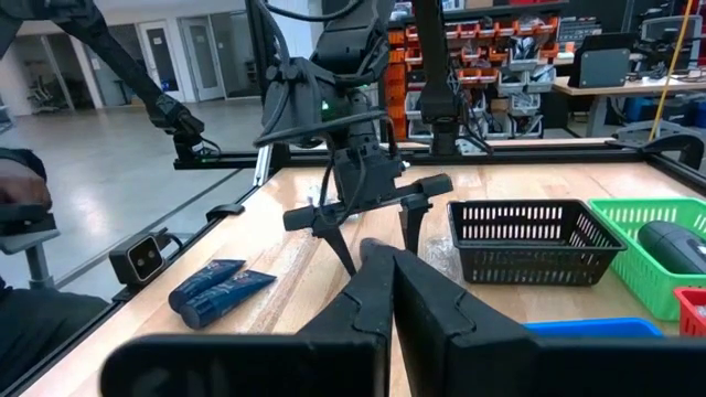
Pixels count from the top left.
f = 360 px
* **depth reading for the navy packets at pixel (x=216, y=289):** 1.2 feet
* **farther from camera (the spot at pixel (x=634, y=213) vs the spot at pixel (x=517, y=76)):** the spot at pixel (x=517, y=76)
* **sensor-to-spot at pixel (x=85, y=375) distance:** 1.0 feet
